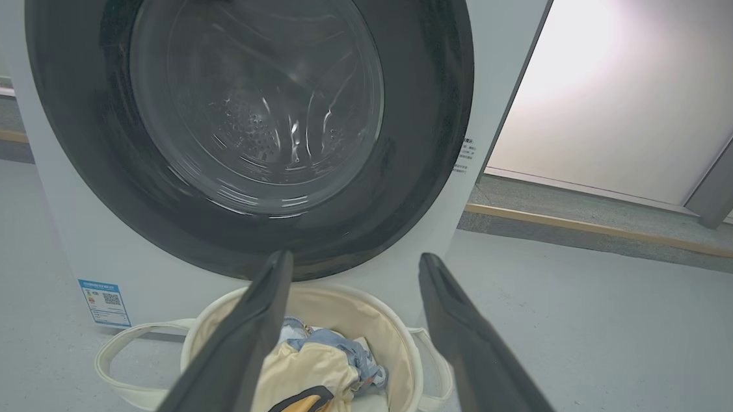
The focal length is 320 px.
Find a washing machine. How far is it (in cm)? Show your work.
Position in the image: (253, 127)
Opposite edges: (36, 163), (482, 163)
Size in the image = 482 - 36 = 446 px
Actual size ~ 60.6 cm
Distance from the camera = focal length * actual size / size in the image = 320 * 60.6 / 446 = 43.5 cm
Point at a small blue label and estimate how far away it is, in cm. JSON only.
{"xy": [103, 296], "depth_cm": 53.5}
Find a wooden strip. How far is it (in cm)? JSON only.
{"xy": [495, 212], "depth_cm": 124.6}
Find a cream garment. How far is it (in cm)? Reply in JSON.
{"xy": [307, 375], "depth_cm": 37.1}
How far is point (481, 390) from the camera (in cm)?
6.3
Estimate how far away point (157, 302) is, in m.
0.55
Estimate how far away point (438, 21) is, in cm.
31.2
